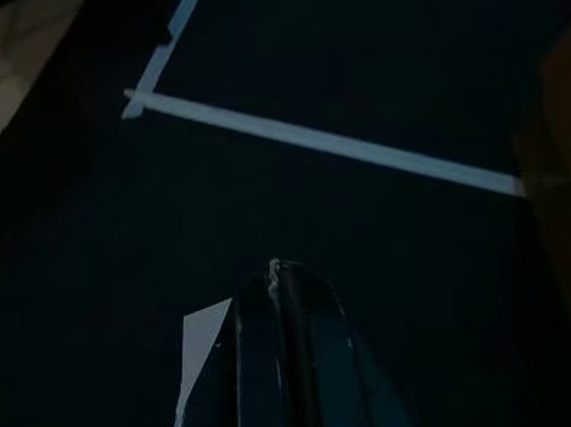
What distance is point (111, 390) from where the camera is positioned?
71.1 centimetres

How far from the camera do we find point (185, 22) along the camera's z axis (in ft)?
3.472

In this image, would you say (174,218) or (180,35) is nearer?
(174,218)

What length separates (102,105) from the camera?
3.103ft

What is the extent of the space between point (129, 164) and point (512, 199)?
58.9 cm

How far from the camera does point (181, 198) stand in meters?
0.864

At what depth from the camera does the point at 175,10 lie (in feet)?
3.523

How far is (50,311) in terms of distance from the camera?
76.0cm

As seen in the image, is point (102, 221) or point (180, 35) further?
point (180, 35)

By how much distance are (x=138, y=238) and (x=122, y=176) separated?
0.370ft

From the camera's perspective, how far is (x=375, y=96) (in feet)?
3.247

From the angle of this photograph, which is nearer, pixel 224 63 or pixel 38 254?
pixel 38 254

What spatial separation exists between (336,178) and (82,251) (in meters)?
0.394

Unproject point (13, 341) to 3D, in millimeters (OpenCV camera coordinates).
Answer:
(-357, 169, 733)

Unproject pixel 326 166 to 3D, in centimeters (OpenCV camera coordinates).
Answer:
(6.2, -7.3, 91.1)

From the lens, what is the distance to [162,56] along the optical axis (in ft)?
3.310

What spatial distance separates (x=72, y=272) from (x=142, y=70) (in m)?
0.391

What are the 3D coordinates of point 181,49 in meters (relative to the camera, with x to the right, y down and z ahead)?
(-0.187, -0.294, 1.021)

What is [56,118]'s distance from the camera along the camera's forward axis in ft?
3.037

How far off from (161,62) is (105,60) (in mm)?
100
